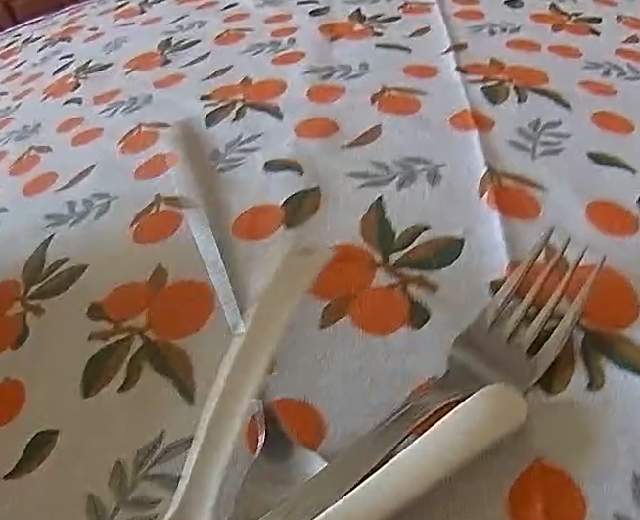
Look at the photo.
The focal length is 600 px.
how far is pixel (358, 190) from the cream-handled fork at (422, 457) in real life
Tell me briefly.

The distance is about 12.4 cm.

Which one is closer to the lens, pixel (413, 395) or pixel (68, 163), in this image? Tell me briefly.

Pixel (413, 395) is nearer.

